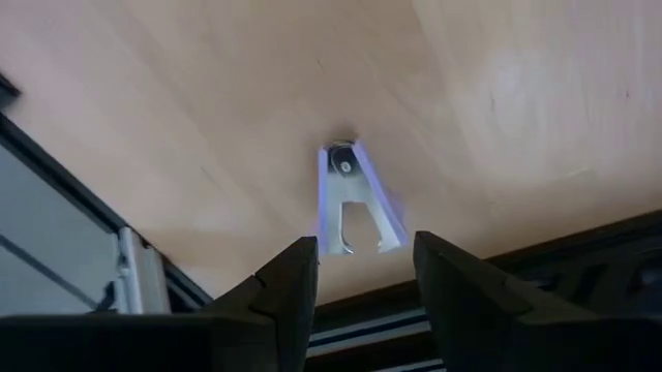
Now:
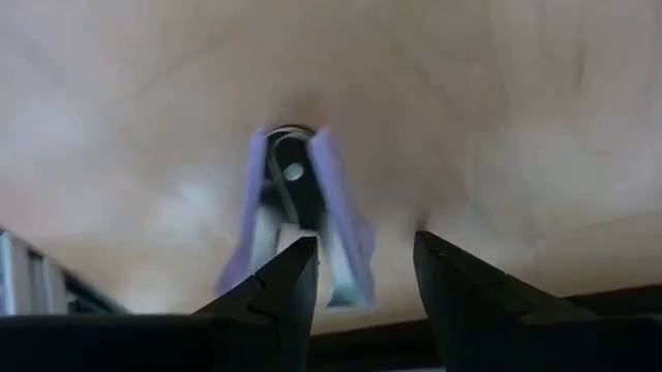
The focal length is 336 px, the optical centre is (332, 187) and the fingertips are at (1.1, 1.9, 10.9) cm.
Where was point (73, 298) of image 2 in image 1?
[168, 282]
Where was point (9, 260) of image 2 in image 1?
[132, 252]
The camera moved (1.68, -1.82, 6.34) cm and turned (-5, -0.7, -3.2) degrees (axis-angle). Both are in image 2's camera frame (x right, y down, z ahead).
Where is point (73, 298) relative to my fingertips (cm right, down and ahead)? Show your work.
Match in image 1: (168, 282)
Lens distortion: small
Corrected for the turn = (168, 282) rotated by (5, 0.7, 3.2) degrees = (172, 242)
Shift in x = 172 - 73 = 99 px
Pixels from centre = 172 - 332 = -160 px
Depth = (focal length * move right - pixels from centre * move ahead) / shift = (336 * 1.68 - (-160) * 6.34) / 99 = (564.48 - (-1014.4)) / 99 = 1578.88 / 99 = 15.9 cm
Right of the camera: about -12.4 cm
Down from the camera: about 5.3 cm
From the fingertips = (right, down, depth) - fingertips = (-12.4, 5.3, 15.9) - (1.1, 1.9, 10.9) = (-13.5, 3.4, 5.0) cm
Would closing now pinch that exact spot? no
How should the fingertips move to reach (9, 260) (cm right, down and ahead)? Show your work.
Match in image 1: (132, 252)
Lens distortion: small
Corrected for the turn = (132, 252) rotated by (5, 0.7, 3.2) degrees = (137, 211)
Shift in x = 137 - 9 = 128 px
Pixels from centre = 137 - 332 = -195 px
Depth = (focal length * move right - pixels from centre * move ahead) / shift = (336 * 1.68 - (-195) * 6.34) / 128 = (564.48 - (-1236.3)) / 128 = 1800.78 / 128 = 14.1 cm
Right of the camera: about -13.7 cm
Down from the camera: about 3.1 cm
From the fingertips = (right, down, depth) - fingertips = (-13.7, 3.1, 14.1) - (1.1, 1.9, 10.9) = (-14.8, 1.2, 3.2) cm
Would closing now pinch that exact spot? no
